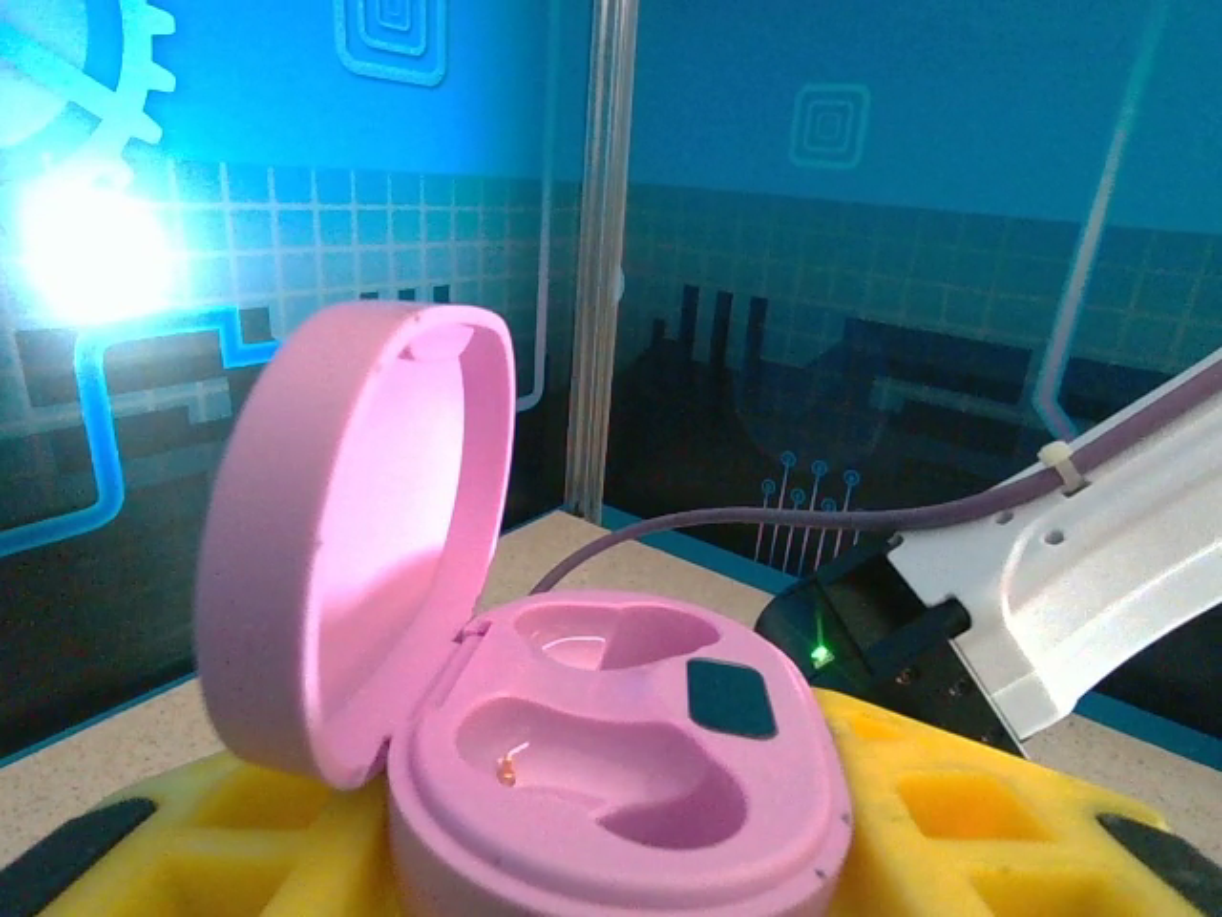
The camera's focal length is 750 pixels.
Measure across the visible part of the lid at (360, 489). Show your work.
Actual size: about 3.5 cm
Endpoints: (290, 771), (406, 307)
Size in the image = sqrt((406 - 290)^2 + (771 - 307)^2) = 478 px
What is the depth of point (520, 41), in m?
0.739
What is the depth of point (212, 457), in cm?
60.5
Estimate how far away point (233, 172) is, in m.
0.560
